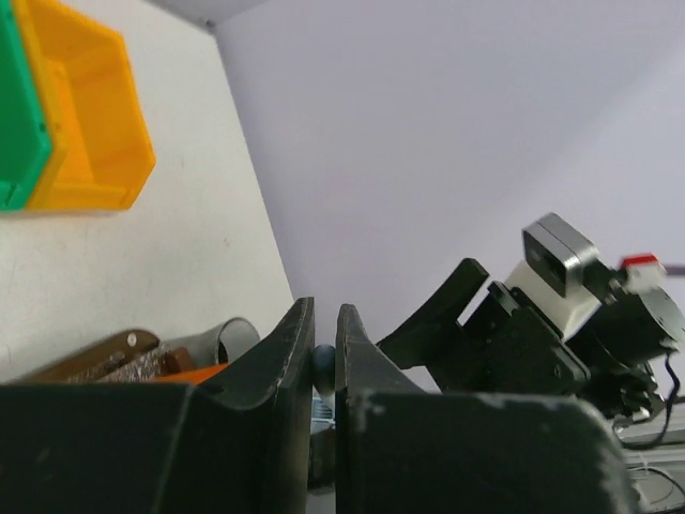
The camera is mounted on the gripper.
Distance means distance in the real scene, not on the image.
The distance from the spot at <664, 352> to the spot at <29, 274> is 51.7 centimeters.
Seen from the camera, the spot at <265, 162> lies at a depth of 87.5 centimeters.
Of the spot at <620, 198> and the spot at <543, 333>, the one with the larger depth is the spot at <620, 198>.
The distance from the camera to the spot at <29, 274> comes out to 37.6 centimeters.
